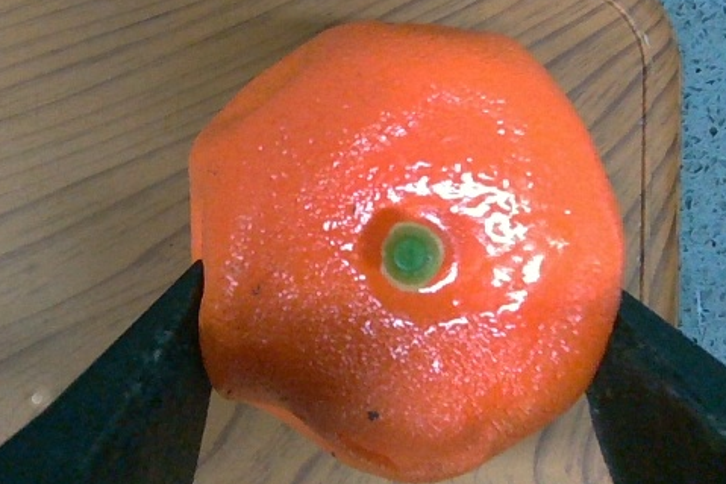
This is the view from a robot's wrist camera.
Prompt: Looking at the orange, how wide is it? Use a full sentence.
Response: The breadth of the orange is about 5.8 cm.

